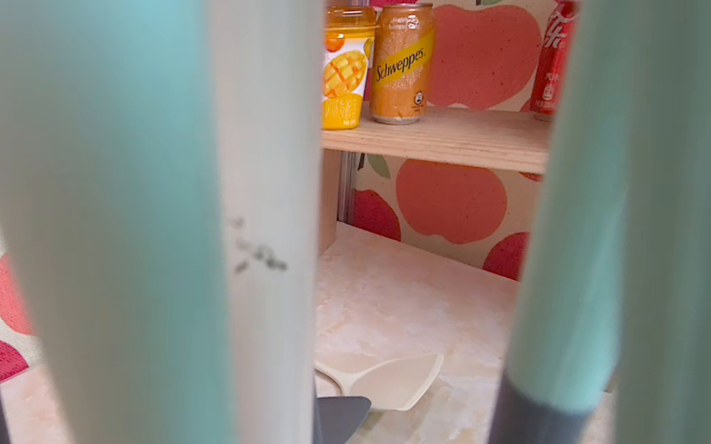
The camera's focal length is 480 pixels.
> Need depth of the surface at (436, 422) from the camera. Use millimeters. Roughly is fine.
468mm
> Less than 250mm between the lens and the surface at (394, 137)? Yes or no?
no
> The surface at (360, 245) — depth (millimeters)? Roughly is fine.
807mm
> Let me know the depth of the surface at (484, 147). Use millimeters. Roughly is fine.
515mm
> I'd like to know the distance between the surface at (360, 245) and the surface at (454, 136). Use millimeters. Roughly is fine.
294mm
> dist the surface at (352, 316) to the surface at (394, 137) (millimeters)? Roughly is fine.
211mm
